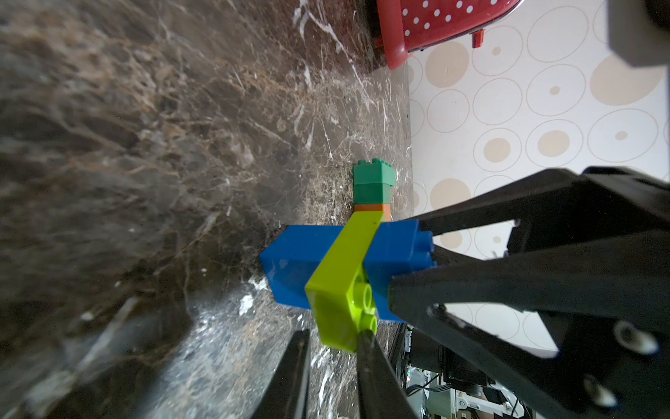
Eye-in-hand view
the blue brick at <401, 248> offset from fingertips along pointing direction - 2.0 cm
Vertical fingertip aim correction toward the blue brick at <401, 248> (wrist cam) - up
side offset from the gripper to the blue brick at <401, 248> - 2.9 cm right
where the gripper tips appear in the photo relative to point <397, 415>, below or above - above
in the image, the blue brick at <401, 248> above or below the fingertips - above
